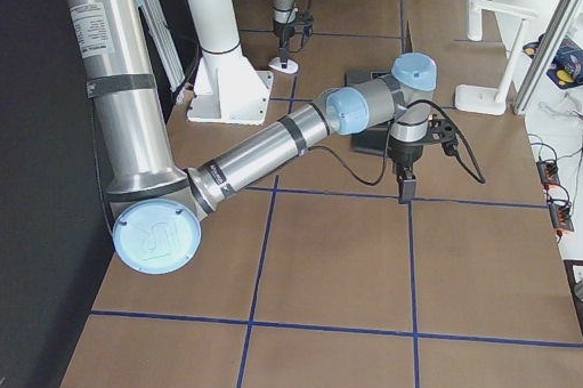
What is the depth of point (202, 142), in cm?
136.8
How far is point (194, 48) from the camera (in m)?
1.316
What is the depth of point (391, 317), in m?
1.033
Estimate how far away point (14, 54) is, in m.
0.824
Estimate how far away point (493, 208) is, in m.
1.221
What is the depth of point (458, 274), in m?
1.097
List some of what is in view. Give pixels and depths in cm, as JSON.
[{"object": "white desk lamp", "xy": [466, 97], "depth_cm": 145.5}, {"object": "orange black circuit board", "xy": [548, 170], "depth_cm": 138.3}, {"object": "navy space pattern pouch", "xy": [569, 65], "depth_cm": 172.6}]
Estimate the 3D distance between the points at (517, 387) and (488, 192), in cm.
55.0
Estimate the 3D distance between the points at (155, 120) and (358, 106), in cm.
31.2
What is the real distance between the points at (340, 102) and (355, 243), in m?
0.538
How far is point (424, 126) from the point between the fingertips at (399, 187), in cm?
20.5
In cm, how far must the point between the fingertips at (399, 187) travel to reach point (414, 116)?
23.8
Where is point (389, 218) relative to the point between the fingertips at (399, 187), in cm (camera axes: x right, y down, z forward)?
0.9, 7.8, 23.3
